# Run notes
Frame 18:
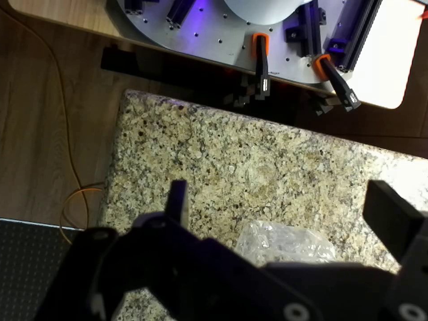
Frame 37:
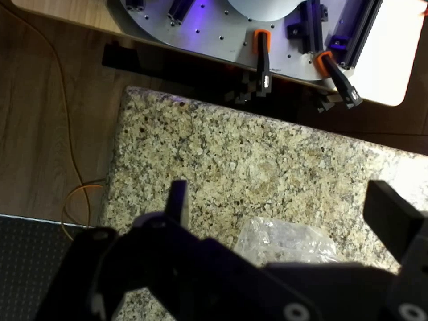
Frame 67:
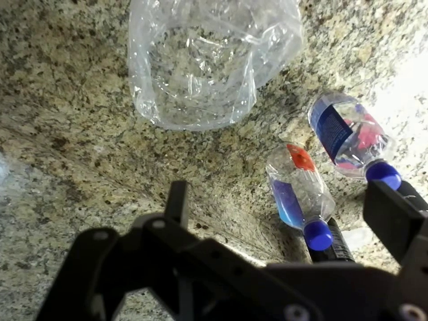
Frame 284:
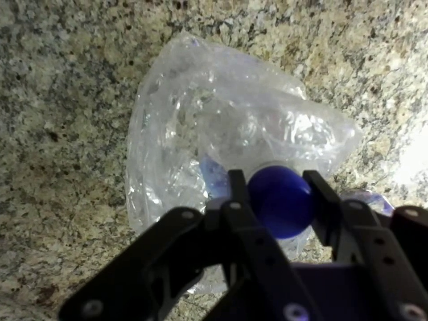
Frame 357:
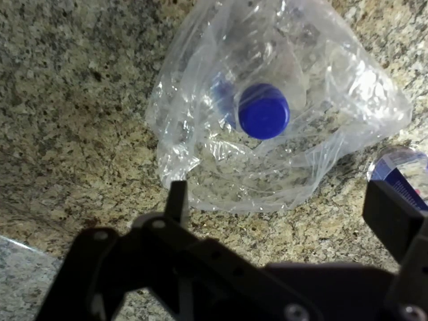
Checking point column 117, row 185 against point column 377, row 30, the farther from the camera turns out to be point column 117, row 185.
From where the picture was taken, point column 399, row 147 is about 0.388 m away.
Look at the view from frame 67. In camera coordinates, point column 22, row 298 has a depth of 0.521 m.
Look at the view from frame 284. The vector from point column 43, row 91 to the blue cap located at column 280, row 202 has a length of 0.298 m.
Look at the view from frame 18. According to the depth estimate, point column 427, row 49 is 0.700 m from the camera.
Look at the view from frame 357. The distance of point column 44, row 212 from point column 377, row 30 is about 0.414 m.
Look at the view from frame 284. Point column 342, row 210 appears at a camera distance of 0.124 m.
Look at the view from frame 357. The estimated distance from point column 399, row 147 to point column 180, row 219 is 0.352 m.
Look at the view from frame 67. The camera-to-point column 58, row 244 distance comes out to 0.455 m.
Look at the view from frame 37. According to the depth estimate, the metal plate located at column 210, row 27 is 0.506 m from the camera.
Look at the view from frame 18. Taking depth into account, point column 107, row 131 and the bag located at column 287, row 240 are 1.018 m apart.
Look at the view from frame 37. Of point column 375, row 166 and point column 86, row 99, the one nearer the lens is point column 375, row 166.
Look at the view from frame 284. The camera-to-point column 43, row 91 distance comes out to 0.341 m.
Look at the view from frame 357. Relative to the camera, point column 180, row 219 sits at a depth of 0.128 m.
